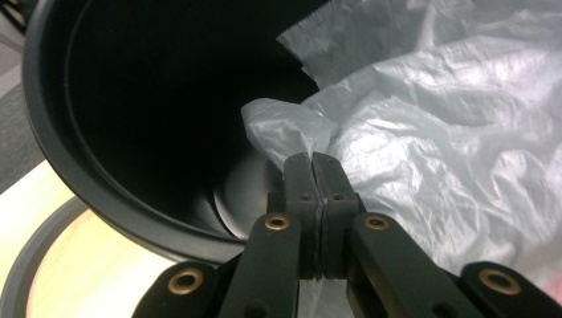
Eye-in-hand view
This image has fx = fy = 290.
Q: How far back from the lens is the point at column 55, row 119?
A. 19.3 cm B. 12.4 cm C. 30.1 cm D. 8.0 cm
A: B
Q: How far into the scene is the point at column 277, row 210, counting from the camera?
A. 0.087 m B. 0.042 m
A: A
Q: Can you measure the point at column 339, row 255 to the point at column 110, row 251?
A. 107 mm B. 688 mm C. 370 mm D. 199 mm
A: C
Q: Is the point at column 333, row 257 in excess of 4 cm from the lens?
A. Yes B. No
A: A
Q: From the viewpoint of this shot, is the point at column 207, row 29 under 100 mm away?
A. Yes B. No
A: B
